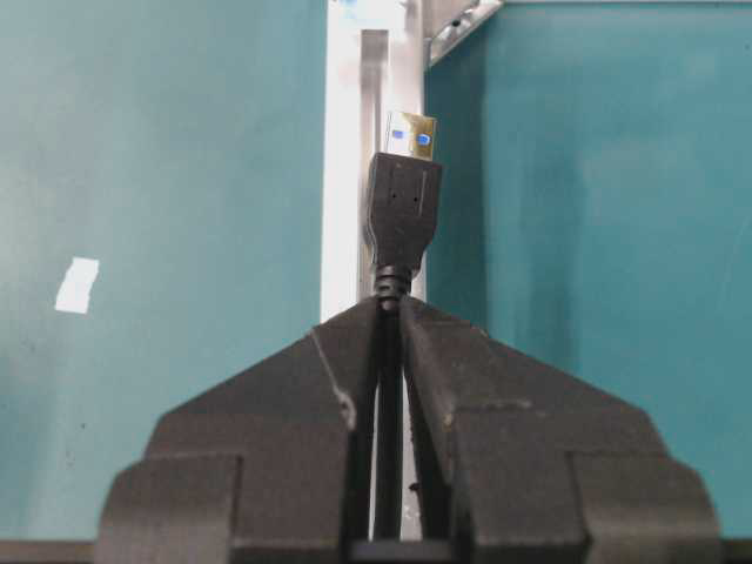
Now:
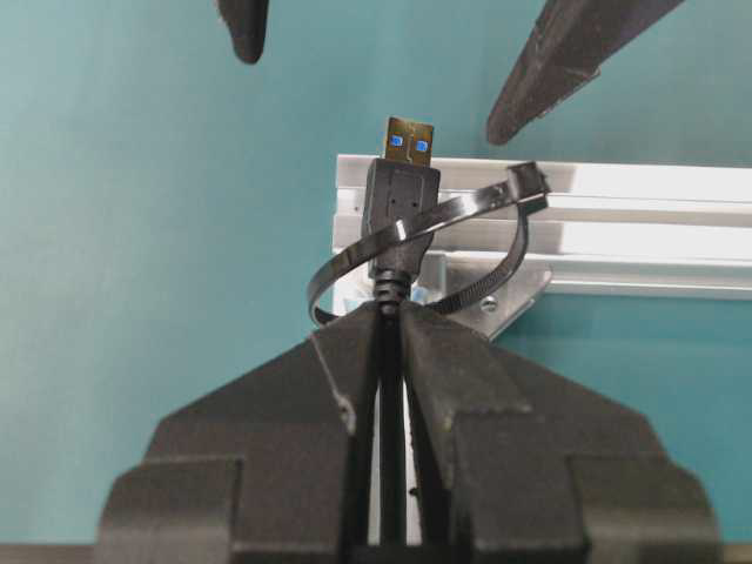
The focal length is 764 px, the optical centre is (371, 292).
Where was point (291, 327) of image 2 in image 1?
[296, 42]
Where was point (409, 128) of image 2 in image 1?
moved
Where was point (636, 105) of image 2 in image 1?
out of view
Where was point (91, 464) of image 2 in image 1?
[136, 152]
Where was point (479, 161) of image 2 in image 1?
out of view
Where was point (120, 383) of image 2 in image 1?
[156, 91]
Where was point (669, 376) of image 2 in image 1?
[613, 67]
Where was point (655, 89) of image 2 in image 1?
out of view
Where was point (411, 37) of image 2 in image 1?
out of view
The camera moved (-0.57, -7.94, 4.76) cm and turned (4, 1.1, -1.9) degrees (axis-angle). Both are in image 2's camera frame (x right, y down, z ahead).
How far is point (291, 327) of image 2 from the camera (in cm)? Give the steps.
In image 1: (296, 42)
Lens distortion: small
Without the rotation = (296, 42) rotated by (-4, -1.1, 1.9) degrees = (290, 97)
Disparity in y = 97 − 327 = -230 px
Pixels from centre = 97 − 292 = -195 px
Depth = (focal length × move down − pixels from centre × move ahead) ÷ disparity = (764 × (-7.94) − (-195) × 4.76) ÷ (-230) = (-6066.16 − (-928.2)) ÷ (-230) = -5137.96 ÷ (-230) = 22.3 cm
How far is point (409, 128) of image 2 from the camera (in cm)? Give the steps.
In image 1: it moved, so can't triangulate
Depth ≈ 16.7 cm
